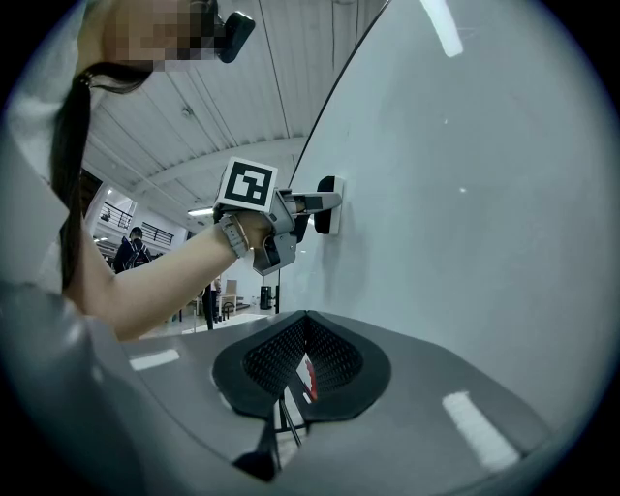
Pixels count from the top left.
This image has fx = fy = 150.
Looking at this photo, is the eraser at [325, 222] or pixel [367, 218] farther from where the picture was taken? the eraser at [325, 222]
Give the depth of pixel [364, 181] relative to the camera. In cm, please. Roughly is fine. 18 centimetres
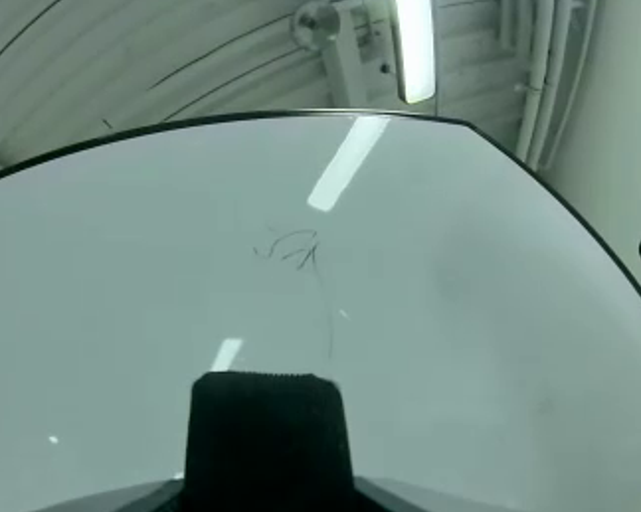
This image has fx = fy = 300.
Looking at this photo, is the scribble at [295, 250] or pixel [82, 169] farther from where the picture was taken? pixel [82, 169]
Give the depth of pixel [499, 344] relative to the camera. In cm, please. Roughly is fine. 16 centimetres
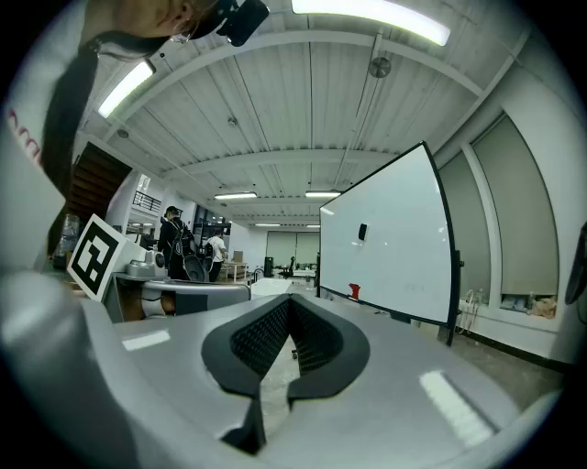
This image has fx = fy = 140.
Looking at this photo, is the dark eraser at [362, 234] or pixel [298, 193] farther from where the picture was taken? pixel [298, 193]
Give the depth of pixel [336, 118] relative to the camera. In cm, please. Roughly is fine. 125 centimetres
